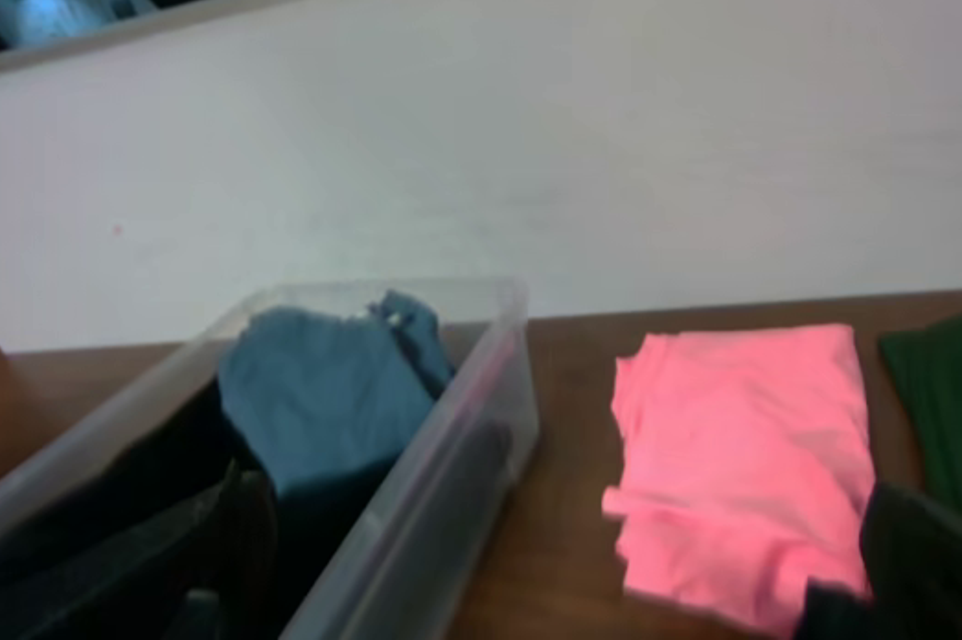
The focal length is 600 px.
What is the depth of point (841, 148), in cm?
51.7
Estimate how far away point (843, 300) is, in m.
0.575
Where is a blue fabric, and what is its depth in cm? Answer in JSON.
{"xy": [324, 390], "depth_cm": 38.4}
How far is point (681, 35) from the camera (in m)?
0.497
